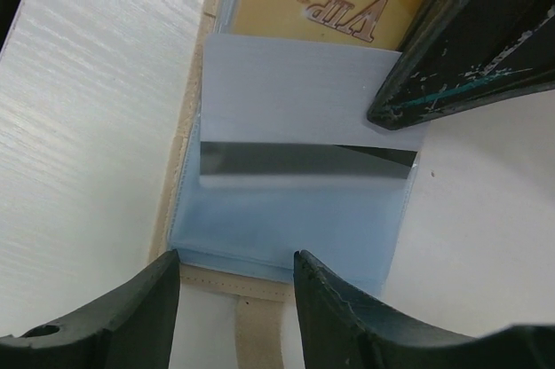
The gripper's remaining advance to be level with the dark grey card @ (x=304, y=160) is 2.9 cm.
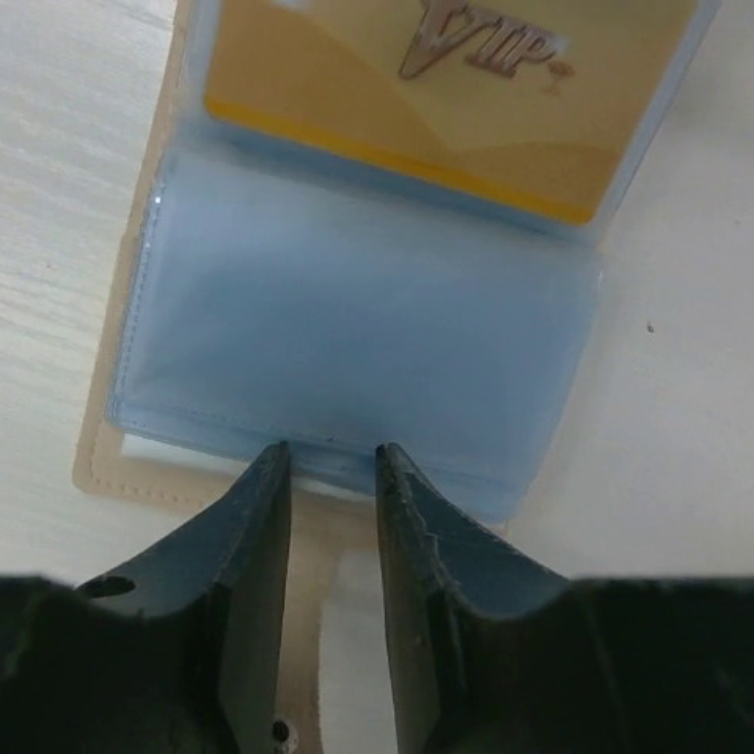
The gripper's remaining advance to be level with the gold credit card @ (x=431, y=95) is 4.6 cm.
